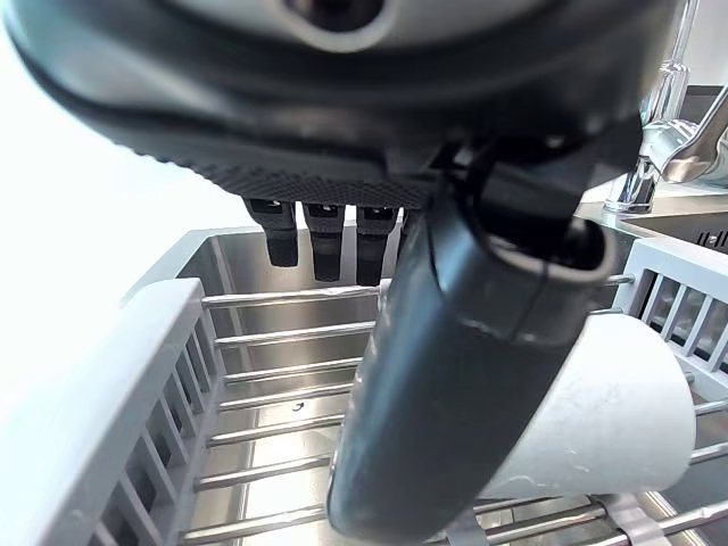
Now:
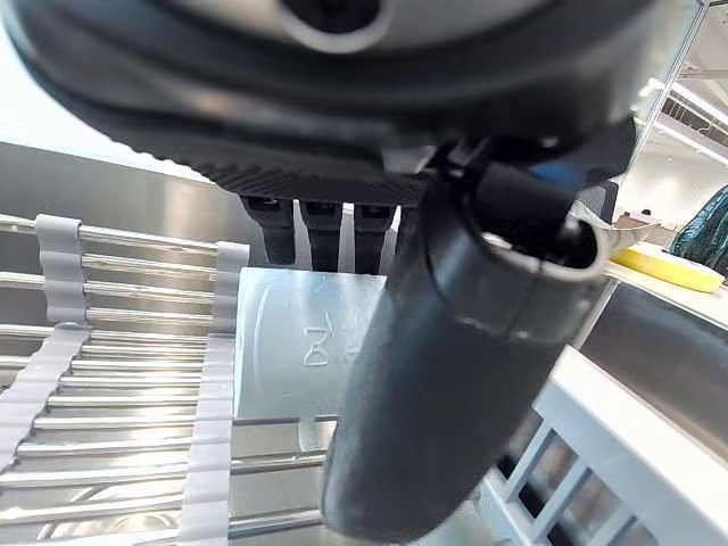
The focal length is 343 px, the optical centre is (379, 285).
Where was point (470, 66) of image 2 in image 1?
on the gripper
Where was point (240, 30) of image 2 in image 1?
on the gripper
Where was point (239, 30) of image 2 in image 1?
on the gripper
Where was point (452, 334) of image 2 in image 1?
on the gripper
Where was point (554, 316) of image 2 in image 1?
on the gripper
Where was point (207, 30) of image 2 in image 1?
on the gripper
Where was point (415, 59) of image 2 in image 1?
on the gripper
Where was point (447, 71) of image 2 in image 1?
on the gripper
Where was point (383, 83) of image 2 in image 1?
on the gripper
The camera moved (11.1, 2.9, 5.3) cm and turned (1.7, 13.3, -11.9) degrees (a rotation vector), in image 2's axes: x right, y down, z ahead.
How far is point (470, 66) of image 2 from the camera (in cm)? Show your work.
Match in image 1: it moves with the camera, so can't triangulate
Depth by eye ≈ 4.1 cm
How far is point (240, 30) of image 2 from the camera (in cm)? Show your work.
Match in image 1: it moves with the camera, so can't triangulate
Depth by eye ≈ 3.9 cm
